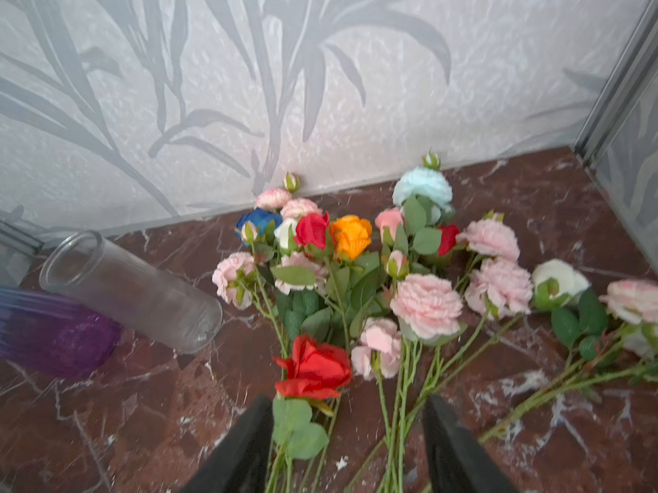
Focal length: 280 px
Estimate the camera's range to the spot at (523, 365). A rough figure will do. Around 31 centimetres.
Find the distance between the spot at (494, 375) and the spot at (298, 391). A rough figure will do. 23 centimetres or so.
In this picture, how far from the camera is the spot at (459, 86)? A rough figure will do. Somewhere near 40 centimetres.
